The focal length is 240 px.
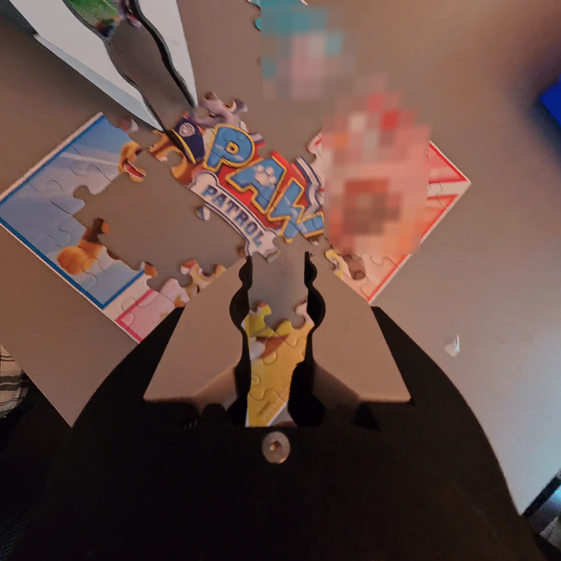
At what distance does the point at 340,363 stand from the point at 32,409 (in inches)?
11.93

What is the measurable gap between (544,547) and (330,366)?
1.381 feet

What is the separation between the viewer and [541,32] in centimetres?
21.9

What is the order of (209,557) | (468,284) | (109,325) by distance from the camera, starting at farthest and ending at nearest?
(468,284), (109,325), (209,557)

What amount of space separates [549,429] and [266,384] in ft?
0.758

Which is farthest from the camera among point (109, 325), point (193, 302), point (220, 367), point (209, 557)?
point (109, 325)

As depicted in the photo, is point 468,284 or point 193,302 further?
point 468,284

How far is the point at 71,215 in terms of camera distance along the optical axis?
159 millimetres

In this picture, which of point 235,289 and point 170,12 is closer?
point 235,289

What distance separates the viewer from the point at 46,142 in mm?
160

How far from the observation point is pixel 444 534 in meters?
0.039

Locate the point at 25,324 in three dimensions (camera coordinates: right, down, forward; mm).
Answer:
(-163, 28, 151)

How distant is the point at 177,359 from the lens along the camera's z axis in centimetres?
7.1

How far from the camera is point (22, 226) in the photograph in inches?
6.09

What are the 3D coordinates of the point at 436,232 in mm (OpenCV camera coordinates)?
(125, -38, 194)

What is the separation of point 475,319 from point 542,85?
0.718 feet

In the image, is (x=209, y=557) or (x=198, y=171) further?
(x=198, y=171)

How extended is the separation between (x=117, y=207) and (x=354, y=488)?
194 millimetres

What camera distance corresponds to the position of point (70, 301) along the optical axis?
0.511 ft

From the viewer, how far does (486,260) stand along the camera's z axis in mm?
197

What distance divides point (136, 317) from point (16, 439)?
0.192m

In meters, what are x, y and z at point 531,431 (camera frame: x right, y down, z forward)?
(0.199, 0.120, 0.192)

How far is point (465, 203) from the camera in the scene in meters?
0.198
